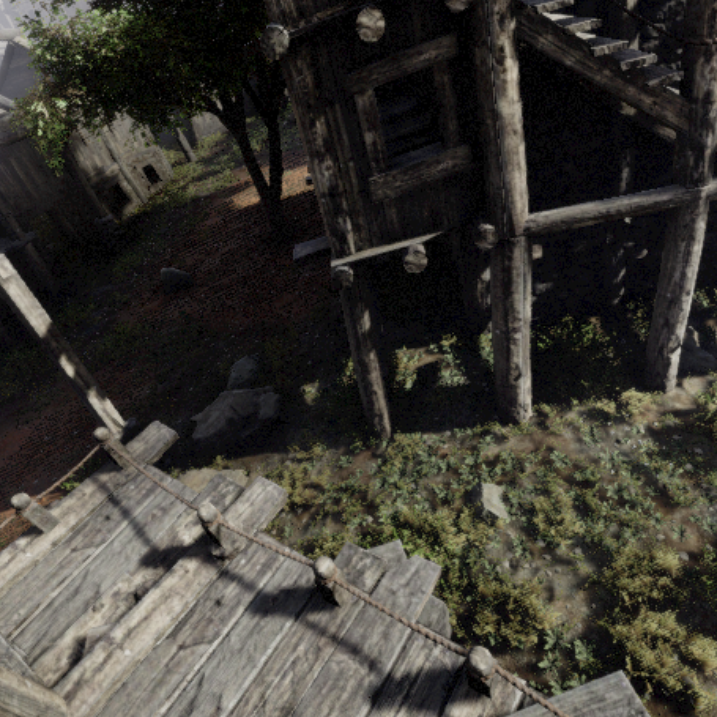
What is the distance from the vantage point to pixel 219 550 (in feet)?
18.7

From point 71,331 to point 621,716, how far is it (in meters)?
16.2

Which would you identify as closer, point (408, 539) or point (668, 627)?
point (668, 627)

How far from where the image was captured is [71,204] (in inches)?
779

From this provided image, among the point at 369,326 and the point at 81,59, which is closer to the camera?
the point at 369,326

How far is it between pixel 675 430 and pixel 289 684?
21.3 feet

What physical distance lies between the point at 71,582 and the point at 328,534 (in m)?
3.47

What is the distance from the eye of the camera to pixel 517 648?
6.23 m

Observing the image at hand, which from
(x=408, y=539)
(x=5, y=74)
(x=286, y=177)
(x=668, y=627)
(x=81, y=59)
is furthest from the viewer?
(x=5, y=74)

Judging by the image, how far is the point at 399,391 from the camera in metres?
9.28

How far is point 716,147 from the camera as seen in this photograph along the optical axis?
20.0 ft

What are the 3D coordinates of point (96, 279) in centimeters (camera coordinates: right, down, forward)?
(-936, -286, 1779)

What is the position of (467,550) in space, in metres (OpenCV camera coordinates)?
(1.51, 2.65, 7.16)

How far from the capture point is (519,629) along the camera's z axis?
6.25 meters

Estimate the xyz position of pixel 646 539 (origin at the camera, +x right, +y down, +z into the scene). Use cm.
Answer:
(375, 234, 673)

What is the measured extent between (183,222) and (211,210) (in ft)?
4.19

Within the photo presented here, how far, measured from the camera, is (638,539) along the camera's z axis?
6741mm

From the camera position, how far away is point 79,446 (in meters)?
11.2

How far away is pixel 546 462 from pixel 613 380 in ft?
6.58

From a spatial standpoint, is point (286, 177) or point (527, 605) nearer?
point (527, 605)

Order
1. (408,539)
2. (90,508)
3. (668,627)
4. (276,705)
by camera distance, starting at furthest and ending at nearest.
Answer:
(408,539) > (90,508) > (668,627) > (276,705)

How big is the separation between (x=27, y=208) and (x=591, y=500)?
20.4 meters

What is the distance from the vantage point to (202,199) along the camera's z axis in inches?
838
